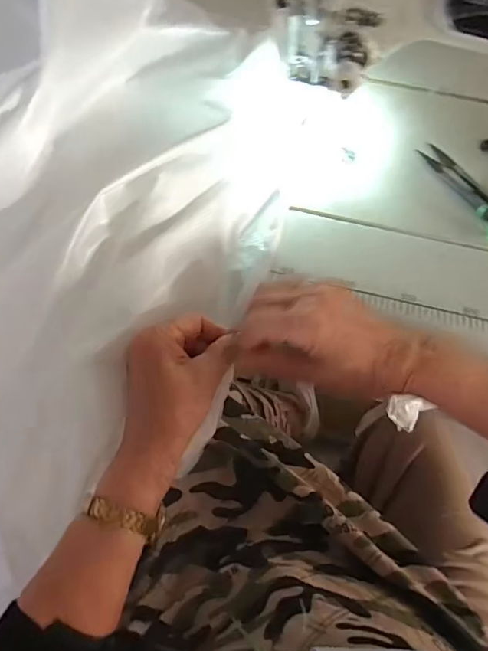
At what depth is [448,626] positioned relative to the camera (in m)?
0.379

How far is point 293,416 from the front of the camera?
84.6 centimetres

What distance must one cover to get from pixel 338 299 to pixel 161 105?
0.763 ft

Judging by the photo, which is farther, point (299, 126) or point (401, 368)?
point (299, 126)

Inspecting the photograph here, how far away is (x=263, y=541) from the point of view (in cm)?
44.2

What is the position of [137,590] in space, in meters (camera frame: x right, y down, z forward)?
(-0.101, 0.251, 0.451)

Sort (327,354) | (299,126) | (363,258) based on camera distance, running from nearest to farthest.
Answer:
(327,354)
(363,258)
(299,126)

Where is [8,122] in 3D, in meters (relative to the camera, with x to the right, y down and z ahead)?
(-0.158, -0.136, 0.323)

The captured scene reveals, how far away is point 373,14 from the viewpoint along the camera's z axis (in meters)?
0.297

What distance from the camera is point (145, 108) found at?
0.406 meters

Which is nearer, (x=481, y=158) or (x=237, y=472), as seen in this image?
(x=481, y=158)

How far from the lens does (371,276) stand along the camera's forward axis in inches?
15.25

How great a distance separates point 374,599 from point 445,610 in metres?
0.065

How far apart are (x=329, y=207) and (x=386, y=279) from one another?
0.086 meters

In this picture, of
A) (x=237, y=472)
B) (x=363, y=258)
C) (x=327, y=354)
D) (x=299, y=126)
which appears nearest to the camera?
(x=327, y=354)

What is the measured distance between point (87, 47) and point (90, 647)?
40.0 centimetres

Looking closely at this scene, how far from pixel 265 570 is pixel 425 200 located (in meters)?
0.354

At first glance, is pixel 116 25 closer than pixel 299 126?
Yes

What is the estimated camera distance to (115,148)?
0.402 metres

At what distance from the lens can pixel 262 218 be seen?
0.398m

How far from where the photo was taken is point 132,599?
443 mm

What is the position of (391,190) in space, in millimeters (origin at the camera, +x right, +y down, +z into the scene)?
(133, -122, 426)

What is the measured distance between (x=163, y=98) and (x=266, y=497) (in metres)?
0.398
